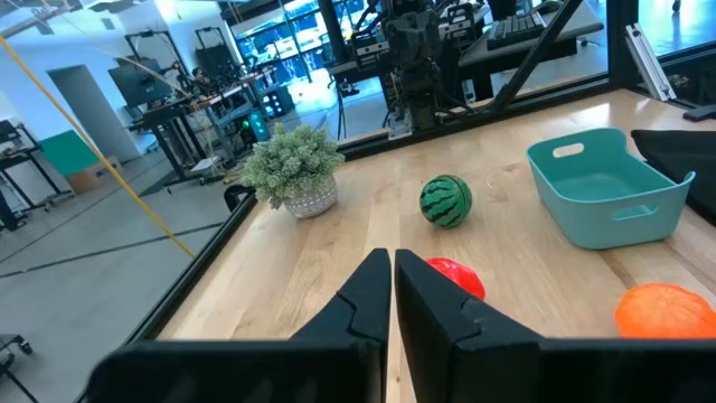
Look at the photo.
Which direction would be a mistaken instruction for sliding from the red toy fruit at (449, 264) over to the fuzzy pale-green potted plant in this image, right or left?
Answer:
right
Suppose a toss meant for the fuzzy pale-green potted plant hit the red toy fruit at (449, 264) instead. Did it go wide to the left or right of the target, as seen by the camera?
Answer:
right
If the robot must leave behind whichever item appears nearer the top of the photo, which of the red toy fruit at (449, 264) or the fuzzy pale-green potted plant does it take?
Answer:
the red toy fruit
